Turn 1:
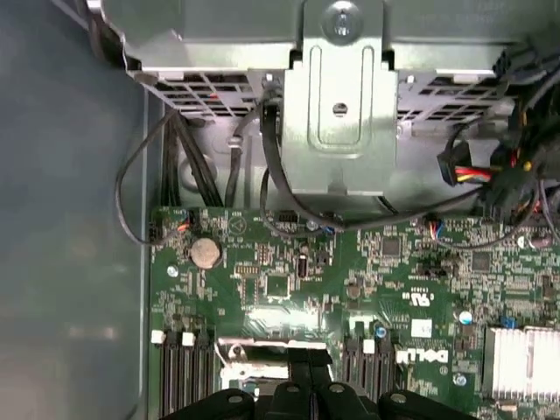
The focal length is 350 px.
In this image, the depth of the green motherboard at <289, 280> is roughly 23.2 cm.
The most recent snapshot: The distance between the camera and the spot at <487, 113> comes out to 19.8 cm.
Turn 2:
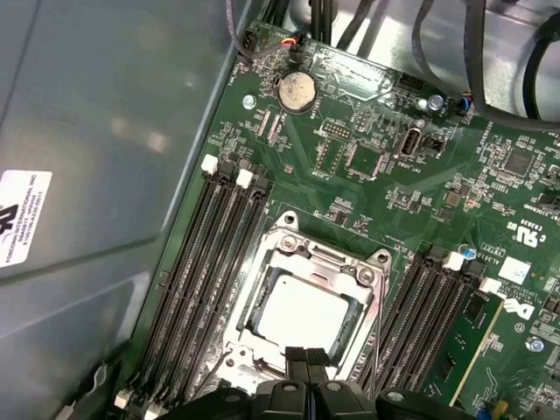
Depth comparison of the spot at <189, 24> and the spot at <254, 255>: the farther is the spot at <254, 255>.
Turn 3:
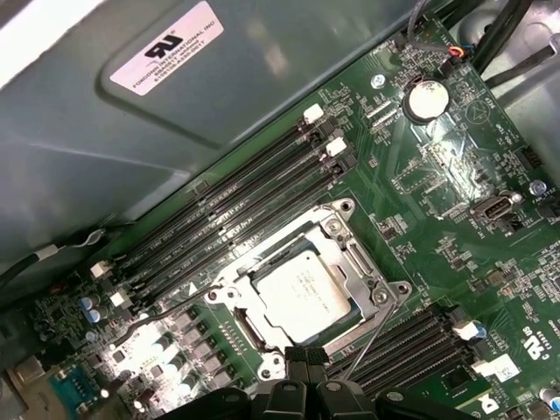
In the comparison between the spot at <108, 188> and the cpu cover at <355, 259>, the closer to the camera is the spot at <108, 188>.
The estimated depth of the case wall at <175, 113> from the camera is 12.1 cm.
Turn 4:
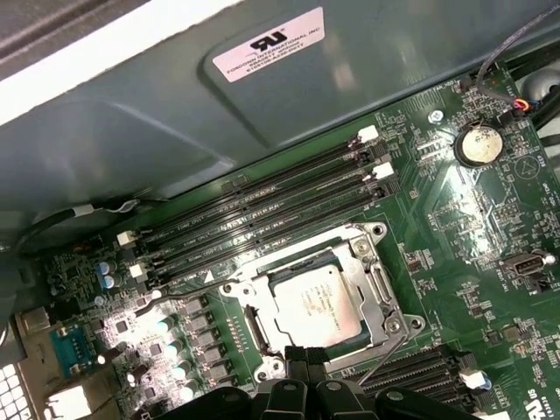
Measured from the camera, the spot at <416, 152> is 19.1 cm away.
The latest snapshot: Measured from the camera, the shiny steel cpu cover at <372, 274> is 18.9 cm away.
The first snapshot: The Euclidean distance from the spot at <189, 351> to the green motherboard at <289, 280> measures 8.4 cm.
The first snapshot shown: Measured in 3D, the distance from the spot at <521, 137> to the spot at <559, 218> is 11.3 cm.
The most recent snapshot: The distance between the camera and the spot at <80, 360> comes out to 21.6 cm.
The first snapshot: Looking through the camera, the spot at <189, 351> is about 23.5 cm away.
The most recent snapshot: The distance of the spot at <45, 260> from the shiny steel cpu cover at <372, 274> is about 20.8 cm.
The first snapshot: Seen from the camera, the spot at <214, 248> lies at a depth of 22.9 cm.
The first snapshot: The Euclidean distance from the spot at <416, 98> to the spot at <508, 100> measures 4.8 cm.
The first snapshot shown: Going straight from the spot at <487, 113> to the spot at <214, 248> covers 18.5 cm.
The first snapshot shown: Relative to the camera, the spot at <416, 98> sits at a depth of 18.3 cm.
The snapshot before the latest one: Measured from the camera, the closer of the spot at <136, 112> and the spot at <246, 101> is the spot at <136, 112>.
